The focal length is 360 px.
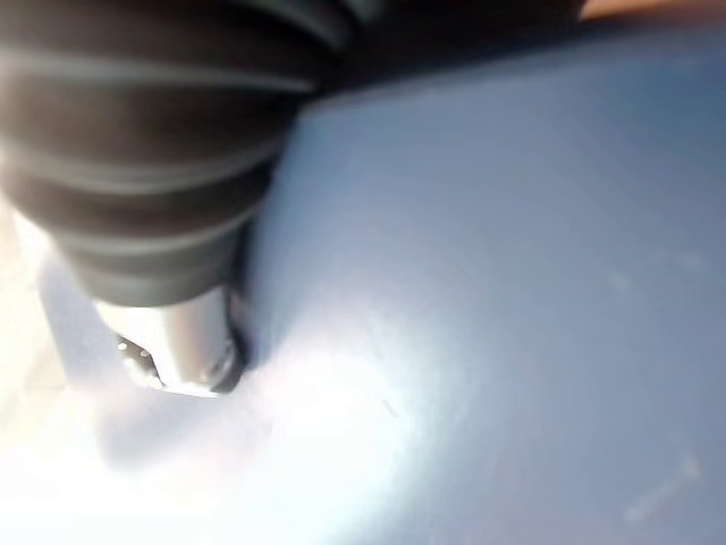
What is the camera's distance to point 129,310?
0.079m

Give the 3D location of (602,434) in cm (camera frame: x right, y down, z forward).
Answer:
(4.8, 2.7, 6.8)

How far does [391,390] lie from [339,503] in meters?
0.047

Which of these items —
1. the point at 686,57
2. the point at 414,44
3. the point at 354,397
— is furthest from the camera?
the point at 354,397

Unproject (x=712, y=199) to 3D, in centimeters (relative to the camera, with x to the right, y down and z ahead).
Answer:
(4.4, -1.1, 4.3)

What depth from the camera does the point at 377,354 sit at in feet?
0.291

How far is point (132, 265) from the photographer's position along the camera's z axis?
6.9 cm

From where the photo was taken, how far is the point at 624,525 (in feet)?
0.230

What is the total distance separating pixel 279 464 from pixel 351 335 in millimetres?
58

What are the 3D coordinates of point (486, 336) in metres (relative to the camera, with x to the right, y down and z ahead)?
(0.027, 0.009, 0.069)

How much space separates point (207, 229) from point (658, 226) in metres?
0.074

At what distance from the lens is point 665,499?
6.5cm

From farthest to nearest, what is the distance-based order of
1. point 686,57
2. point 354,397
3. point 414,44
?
point 354,397 → point 414,44 → point 686,57

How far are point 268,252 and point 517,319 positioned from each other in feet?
0.178

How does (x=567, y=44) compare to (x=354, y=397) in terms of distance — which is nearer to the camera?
(x=567, y=44)

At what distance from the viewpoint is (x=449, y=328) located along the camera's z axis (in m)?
0.077

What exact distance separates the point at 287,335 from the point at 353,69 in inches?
2.61

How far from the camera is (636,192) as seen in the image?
48 millimetres

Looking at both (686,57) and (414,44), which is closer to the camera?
(686,57)

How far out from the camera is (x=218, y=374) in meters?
0.094

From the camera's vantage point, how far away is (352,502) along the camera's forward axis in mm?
106

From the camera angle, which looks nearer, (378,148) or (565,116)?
(565,116)
